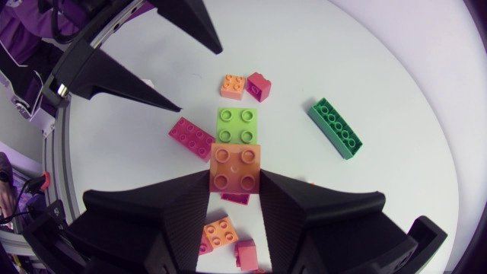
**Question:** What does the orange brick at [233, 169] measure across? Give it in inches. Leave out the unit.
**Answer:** 1.3

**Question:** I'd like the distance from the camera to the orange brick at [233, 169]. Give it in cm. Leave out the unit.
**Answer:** 10.7

